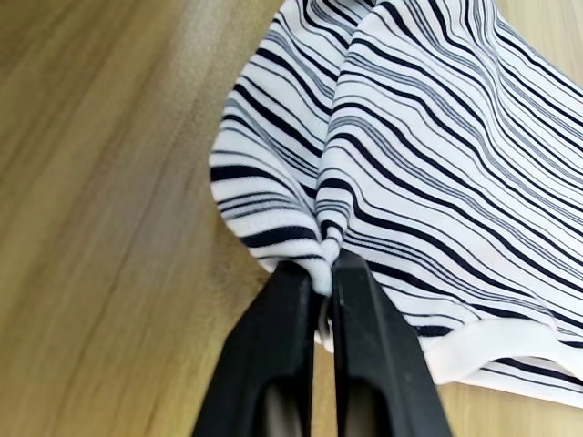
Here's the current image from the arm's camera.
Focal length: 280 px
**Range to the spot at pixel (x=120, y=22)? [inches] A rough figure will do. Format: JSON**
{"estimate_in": 4}

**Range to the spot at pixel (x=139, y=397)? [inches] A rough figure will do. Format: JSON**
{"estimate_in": 4}

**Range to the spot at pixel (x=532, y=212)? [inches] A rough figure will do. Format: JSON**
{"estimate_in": 7}

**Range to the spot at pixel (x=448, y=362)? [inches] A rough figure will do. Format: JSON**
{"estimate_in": 5}

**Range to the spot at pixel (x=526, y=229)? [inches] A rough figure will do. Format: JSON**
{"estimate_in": 7}

